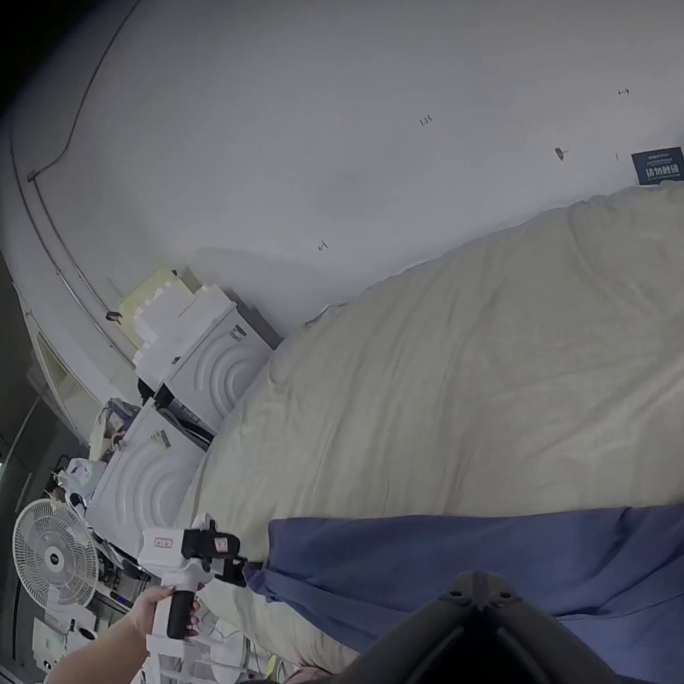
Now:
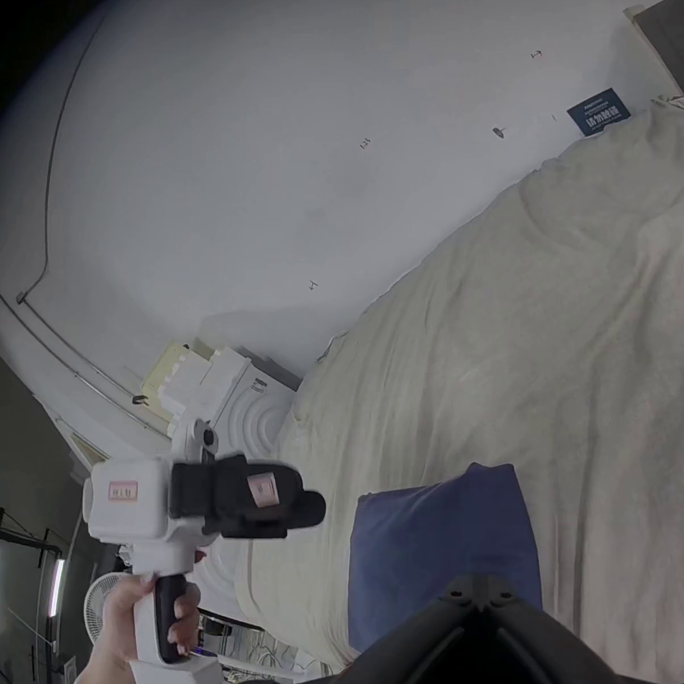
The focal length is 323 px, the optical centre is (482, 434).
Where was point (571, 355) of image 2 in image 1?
[619, 413]
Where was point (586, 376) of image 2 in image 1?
[632, 438]
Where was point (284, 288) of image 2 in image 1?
[292, 241]
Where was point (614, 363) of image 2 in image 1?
[661, 433]
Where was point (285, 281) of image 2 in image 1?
[296, 233]
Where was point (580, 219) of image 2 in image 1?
[635, 272]
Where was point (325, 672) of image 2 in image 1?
[248, 647]
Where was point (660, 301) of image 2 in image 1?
out of view
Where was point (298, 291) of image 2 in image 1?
[306, 248]
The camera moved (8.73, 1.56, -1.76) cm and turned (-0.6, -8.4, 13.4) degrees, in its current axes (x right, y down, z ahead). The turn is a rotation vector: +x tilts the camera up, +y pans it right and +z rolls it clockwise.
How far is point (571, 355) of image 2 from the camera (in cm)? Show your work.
Match in image 1: (619, 413)
Lens distortion: too large to triangulate
Depth ≈ 30.8 cm
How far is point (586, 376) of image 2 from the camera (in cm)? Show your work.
Match in image 1: (632, 438)
Lens distortion: too large to triangulate
Depth ≈ 28.4 cm
